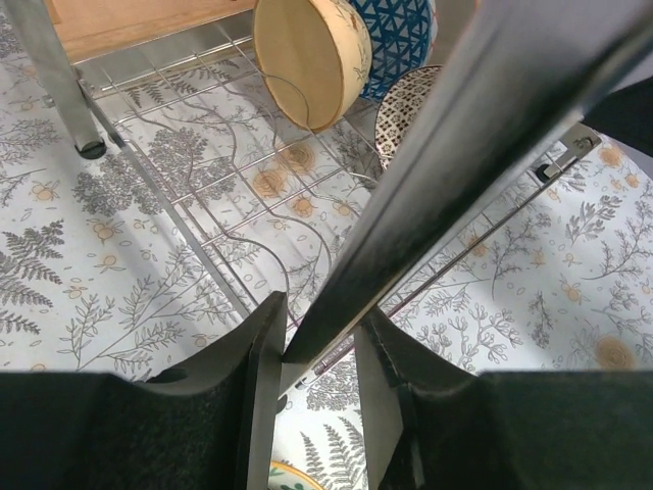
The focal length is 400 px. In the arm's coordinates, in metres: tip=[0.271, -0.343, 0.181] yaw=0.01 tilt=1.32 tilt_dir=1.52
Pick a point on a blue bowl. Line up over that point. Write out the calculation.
Blue bowl: at (402, 26)
Going straight down, the gripper lands at: (267, 368)
Offset right in the picture ≈ 0.086 m
Offset up in the picture ≈ 0.274 m
Picture right, in the arm's axes = (cos(yaw), sin(yaw)) = (cos(0.01), sin(0.01)) = (1.000, 0.010)
Picture up, in the arm's axes = (-sin(yaw), cos(yaw)) = (-0.010, 1.000)
Move = offset right × picture right + offset up × picture up = 0.086 × (1.000, 0.010) + 0.274 × (-0.010, 1.000) = (0.083, 0.275) m
Target = tip + move = (0.271, -0.343) + (0.083, 0.275) = (0.354, -0.068) m
Distance to move = √(0.083² + 0.275²) = 0.287 m
Lined up already (within 0.02 m)? 0.287 ≥ 0.02, so no
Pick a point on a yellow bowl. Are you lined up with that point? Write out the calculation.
Yellow bowl: at (311, 43)
Going straight down, the gripper lands at: (267, 368)
Offset right in the picture ≈ 0.008 m
Offset up in the picture ≈ 0.239 m
Picture right, in the arm's axes = (cos(yaw), sin(yaw)) = (cos(0.01), sin(0.01)) = (1.000, 0.010)
Picture up, in the arm's axes = (-sin(yaw), cos(yaw)) = (-0.010, 1.000)
Move = offset right × picture right + offset up × picture up = 0.008 × (1.000, 0.010) + 0.239 × (-0.010, 1.000) = (0.006, 0.239) m
Target = tip + move = (0.271, -0.343) + (0.006, 0.239) = (0.277, -0.104) m
Distance to move = √(0.006² + 0.239²) = 0.239 m
Lined up (within 0.02 m)? 0.239 ≥ 0.02, so no
